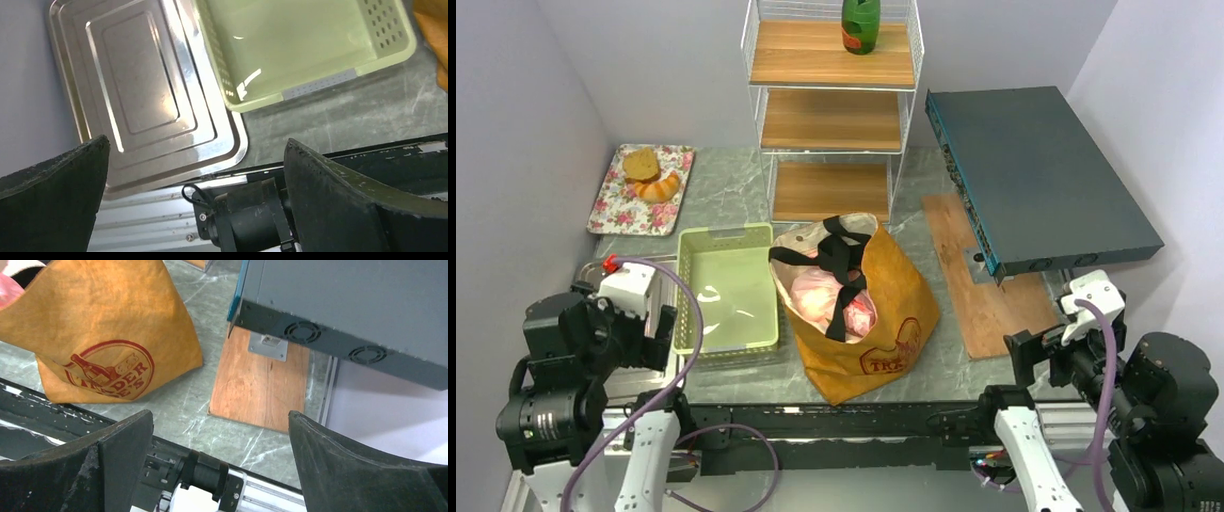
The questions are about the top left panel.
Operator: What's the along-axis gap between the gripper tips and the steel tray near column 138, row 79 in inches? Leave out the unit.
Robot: 9.3
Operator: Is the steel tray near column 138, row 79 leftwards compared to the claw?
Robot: Yep
